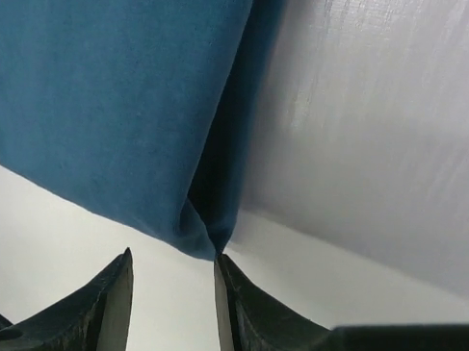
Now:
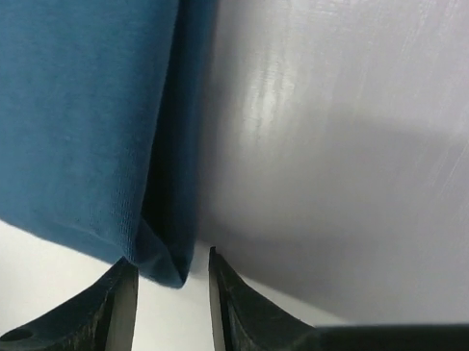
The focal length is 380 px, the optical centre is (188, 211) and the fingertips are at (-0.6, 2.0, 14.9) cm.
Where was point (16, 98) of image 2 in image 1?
[98, 81]
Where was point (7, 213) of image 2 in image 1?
[68, 188]
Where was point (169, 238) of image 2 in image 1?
[213, 215]
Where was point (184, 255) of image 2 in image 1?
[224, 231]
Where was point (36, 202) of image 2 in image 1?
[97, 174]
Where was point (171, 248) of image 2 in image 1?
[211, 226]
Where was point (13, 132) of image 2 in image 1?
[89, 110]
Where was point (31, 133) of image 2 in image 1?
[104, 111]
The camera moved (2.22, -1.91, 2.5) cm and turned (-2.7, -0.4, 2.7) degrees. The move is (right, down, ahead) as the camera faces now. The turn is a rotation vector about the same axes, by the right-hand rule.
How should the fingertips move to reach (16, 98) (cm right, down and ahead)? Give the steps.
Same point in image 1: (98, 81)
Lens distortion: small
Without the rotation = (98, 81) rotated by (2.7, 0.4, -2.7) degrees = (93, 65)
Parallax in x = 93 - 16 = 77 px
Pixels from centre = 93 - 188 = -95 px
Depth = (focal length * move right - pixels from centre * move ahead) / parallax = (380 * 2.22 - (-95) * 2.5) / 77 = (843.6 - (-237.5)) / 77 = 1081.1 / 77 = 14.0 cm
Right of the camera = (x - centre x) * depth / focal length = (16 - 188) * 14.0 / 380 = -6.3 cm
Down from the camera = (y - centre y) * depth / focal length = (98 - 211) * 14.0 / 380 = -4.2 cm
From the fingertips = (right, down, depth) - fingertips = (-6.3, -4.2, 14.0) - (-0.6, 2.0, 14.9) = (-5.7, -6.2, -0.9) cm
Between the fingers? no
